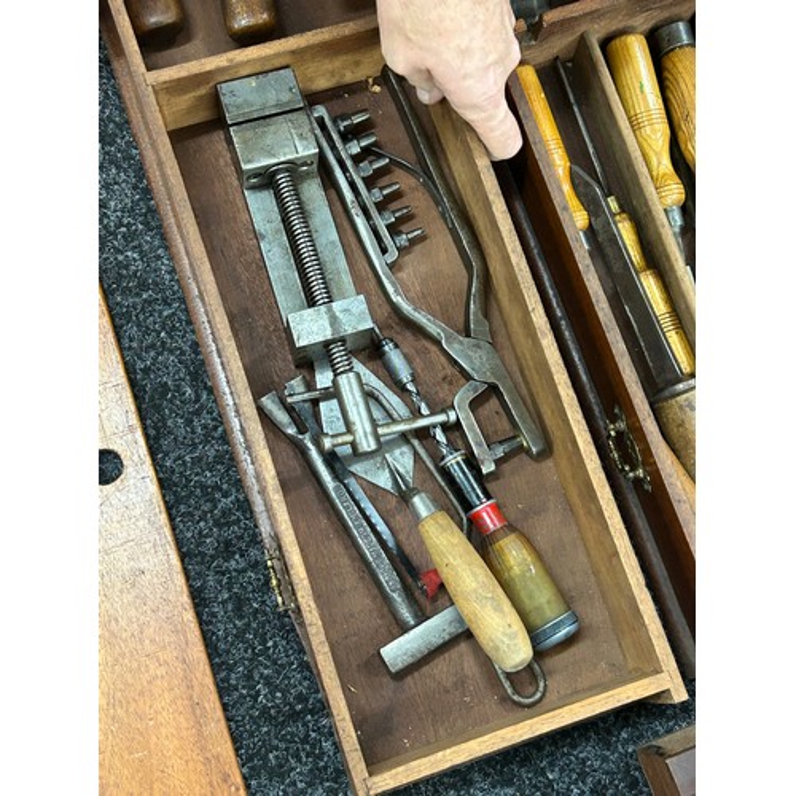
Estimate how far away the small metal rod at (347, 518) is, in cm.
88.7
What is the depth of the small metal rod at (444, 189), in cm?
95.5
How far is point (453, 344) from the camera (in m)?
0.930
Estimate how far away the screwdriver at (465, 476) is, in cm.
87.4
